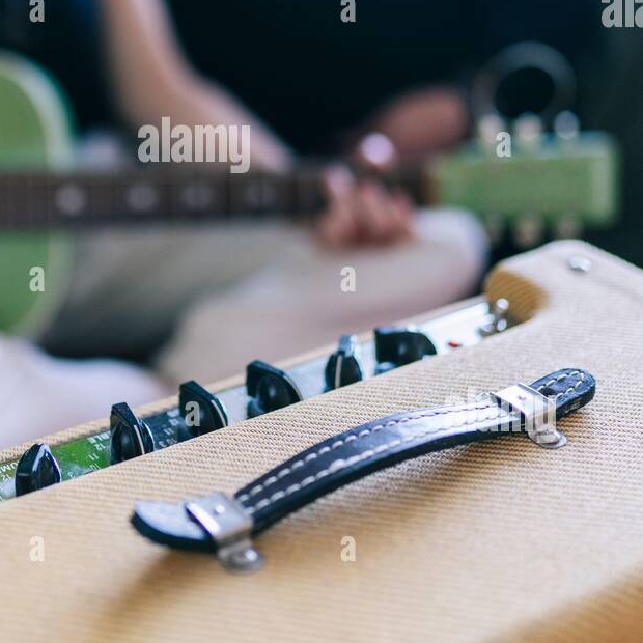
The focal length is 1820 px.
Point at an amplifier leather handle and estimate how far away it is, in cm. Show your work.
Location: (357, 464)
Edge pixels: (148, 537), (594, 382)
Apparent size = √((594 − 148)² + (537 − 382)²) = 472 px
True size ≈ 21.3 cm
Depth = focal length × true size / apparent size = 1820 × 21.3 / 472 = 82.1 cm
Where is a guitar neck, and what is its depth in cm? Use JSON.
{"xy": [121, 197], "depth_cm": 151.2}
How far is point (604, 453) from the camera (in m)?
0.852
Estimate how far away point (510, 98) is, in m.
1.442
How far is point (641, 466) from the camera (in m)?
0.846
